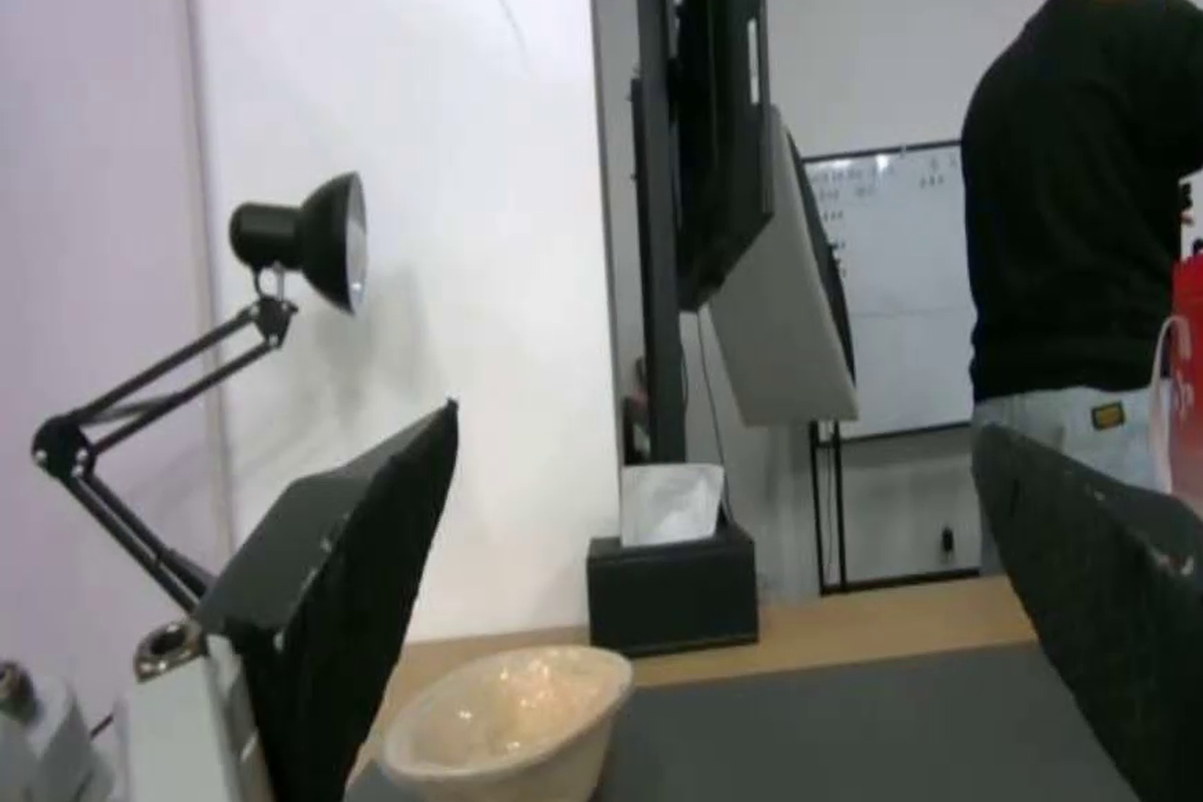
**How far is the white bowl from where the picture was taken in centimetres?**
about 41.8 centimeters

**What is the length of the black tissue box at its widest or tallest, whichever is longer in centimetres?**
about 19.4 centimeters

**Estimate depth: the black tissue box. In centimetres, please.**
about 78.5 centimeters

